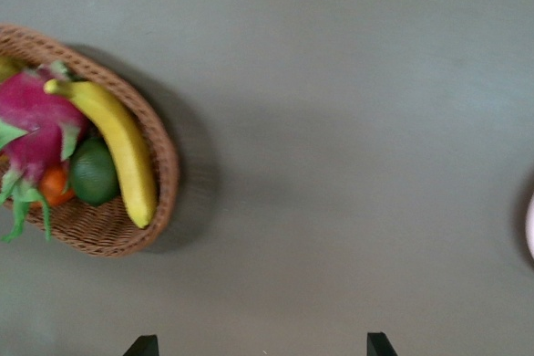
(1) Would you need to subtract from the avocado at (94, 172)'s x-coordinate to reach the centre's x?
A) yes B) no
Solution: B
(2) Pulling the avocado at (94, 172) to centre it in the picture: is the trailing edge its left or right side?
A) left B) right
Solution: A
